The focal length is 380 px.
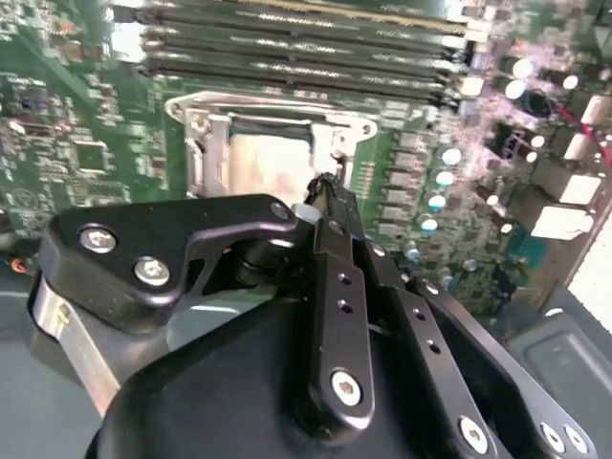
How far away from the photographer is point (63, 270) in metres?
0.069

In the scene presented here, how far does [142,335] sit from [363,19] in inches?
6.16

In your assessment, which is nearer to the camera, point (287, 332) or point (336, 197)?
point (287, 332)

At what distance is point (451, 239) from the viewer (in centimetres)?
22.8

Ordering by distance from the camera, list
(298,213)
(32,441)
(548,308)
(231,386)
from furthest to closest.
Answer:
(548,308)
(32,441)
(298,213)
(231,386)

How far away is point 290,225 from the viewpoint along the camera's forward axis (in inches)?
4.44

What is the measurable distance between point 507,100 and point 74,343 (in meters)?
0.204

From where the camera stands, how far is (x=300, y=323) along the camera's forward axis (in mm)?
85

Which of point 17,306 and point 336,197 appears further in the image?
point 17,306

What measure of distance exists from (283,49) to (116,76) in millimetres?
80

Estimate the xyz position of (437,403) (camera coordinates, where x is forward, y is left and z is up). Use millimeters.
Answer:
(70, -25, -33)

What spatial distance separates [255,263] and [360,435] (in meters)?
0.059

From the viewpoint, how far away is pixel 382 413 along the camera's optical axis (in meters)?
0.072

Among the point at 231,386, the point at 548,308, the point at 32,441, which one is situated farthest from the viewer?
the point at 548,308

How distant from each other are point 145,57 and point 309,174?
0.091m

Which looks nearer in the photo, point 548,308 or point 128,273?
point 128,273

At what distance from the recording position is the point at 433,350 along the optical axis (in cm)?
8.8

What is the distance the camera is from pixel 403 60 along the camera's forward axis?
174 millimetres

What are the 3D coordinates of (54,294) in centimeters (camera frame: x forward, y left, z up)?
(7.3, 4.9, -1.3)

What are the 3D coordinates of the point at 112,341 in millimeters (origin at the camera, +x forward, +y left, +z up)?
(70, 36, -22)

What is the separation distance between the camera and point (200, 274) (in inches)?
3.87

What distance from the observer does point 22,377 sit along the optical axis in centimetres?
18.5

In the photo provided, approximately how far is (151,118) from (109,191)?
0.050 metres
